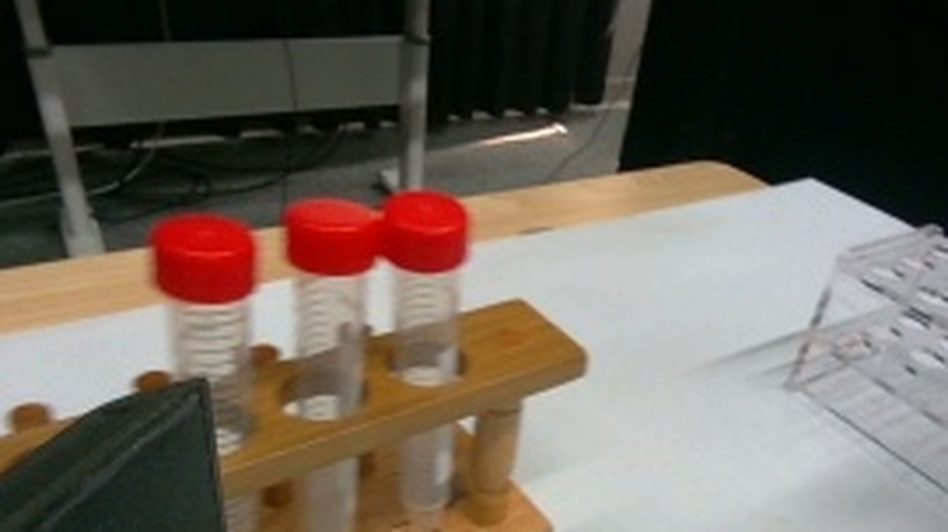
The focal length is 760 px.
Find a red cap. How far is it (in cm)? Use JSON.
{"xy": [201, 243], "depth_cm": 15.1}
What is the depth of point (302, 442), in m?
0.177
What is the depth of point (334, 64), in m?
1.677
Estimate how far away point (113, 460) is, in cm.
6.8
